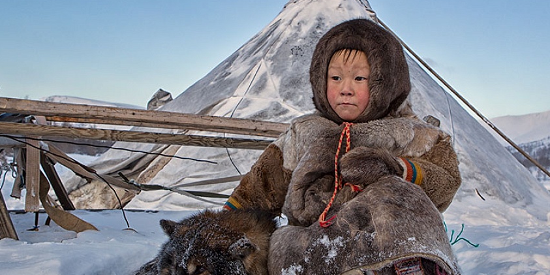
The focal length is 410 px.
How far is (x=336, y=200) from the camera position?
5.30 feet

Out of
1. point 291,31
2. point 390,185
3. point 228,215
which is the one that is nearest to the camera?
point 390,185

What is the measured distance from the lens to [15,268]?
5.92ft

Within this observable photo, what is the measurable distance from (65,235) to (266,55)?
464cm

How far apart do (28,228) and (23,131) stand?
3.01 ft

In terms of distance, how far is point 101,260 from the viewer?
216cm

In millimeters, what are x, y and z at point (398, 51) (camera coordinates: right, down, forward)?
(591, -410, 1896)

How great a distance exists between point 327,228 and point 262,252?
30 cm

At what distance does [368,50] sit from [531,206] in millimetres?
5533

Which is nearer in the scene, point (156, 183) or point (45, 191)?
point (45, 191)

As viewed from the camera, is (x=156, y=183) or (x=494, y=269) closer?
(x=494, y=269)

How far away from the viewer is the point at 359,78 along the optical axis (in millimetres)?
1899

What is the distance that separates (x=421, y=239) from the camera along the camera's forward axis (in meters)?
1.29

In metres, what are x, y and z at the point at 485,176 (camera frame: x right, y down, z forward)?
(3.10, 0.58, 5.79)

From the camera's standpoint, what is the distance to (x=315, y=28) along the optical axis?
7275mm

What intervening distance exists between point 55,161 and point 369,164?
3.20 metres

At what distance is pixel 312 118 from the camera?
6.62 feet

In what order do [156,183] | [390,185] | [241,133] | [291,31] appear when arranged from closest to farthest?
1. [390,185]
2. [241,133]
3. [156,183]
4. [291,31]

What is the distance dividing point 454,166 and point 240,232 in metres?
0.97

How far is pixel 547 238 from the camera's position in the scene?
11.7 ft

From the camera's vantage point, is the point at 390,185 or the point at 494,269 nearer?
the point at 390,185

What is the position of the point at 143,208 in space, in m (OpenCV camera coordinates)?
(-1.77, 0.96, 5.75)

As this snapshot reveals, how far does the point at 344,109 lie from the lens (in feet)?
6.30
